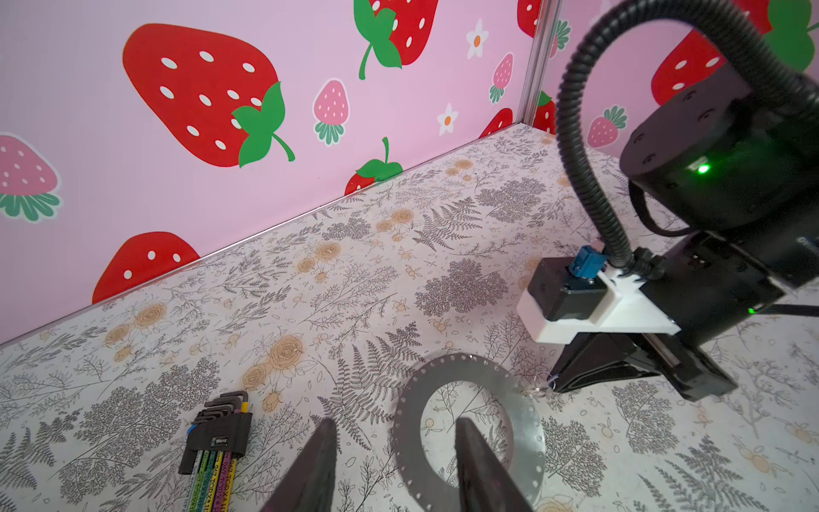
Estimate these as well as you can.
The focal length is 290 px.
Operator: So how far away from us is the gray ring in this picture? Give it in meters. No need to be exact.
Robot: about 0.26 meters
